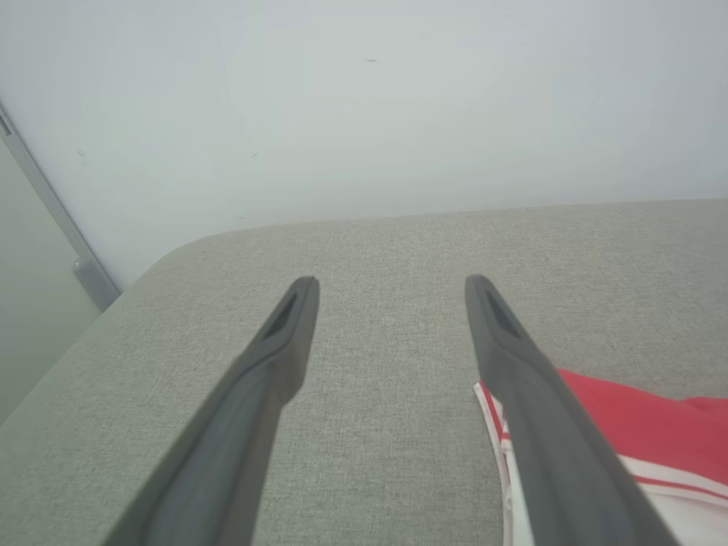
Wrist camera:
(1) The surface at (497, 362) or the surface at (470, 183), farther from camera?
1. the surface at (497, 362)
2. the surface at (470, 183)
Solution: 2
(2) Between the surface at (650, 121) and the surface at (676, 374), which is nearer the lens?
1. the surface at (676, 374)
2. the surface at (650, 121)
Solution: 1
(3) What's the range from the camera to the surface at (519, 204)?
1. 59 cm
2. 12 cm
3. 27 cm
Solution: 1
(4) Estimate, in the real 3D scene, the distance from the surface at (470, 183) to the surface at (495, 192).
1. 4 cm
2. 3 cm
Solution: 1
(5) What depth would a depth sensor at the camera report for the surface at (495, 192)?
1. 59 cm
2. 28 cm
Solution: 1
